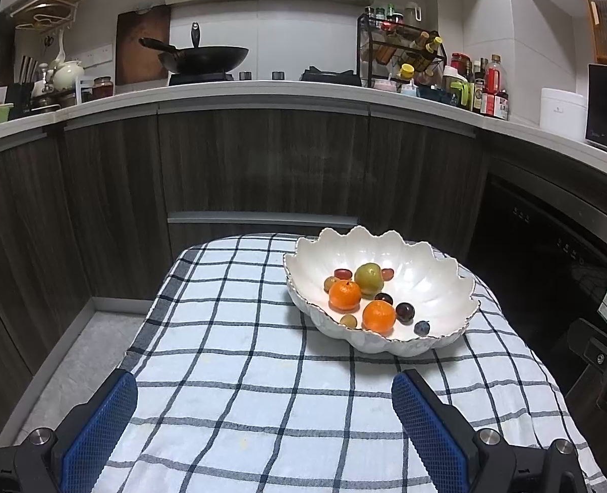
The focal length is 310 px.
Input: How far off is the white scalloped bowl @ 444,289 from whoever took this picture?
Output: Estimated at 0.454 meters.
Input: The green-yellow fruit @ 368,277 and the blue-checked cloth @ 268,419: which of them is farther from the lens?
Output: It's the green-yellow fruit.
Input: Range to the wok @ 208,59?
Output: Somewhere near 0.859 meters.
Input: Estimate the camera's range to pixel 18,205.
Output: I'd estimate 0.583 meters.
